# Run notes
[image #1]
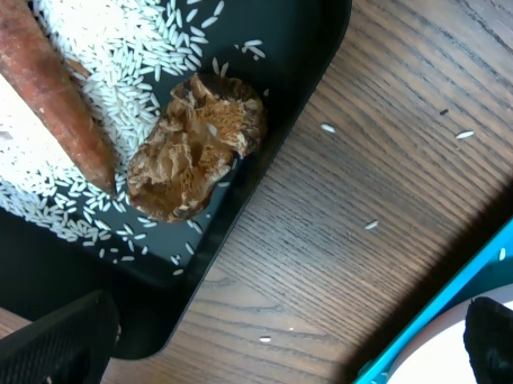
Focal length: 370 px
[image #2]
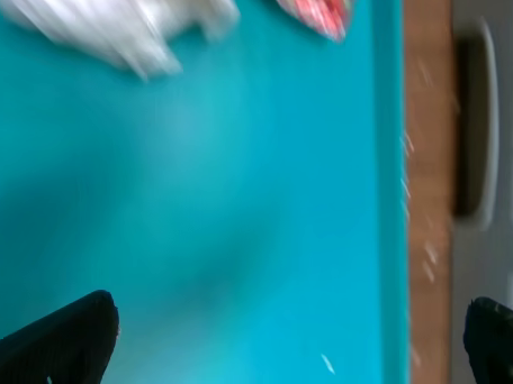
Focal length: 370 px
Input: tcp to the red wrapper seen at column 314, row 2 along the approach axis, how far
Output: The red wrapper seen at column 314, row 2 is 17.3 cm ahead.
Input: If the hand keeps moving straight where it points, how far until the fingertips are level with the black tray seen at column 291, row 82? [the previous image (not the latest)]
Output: Approx. 7.9 cm.
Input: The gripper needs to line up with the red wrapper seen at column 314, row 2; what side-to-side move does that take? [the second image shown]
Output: Something like 1.4 cm right.
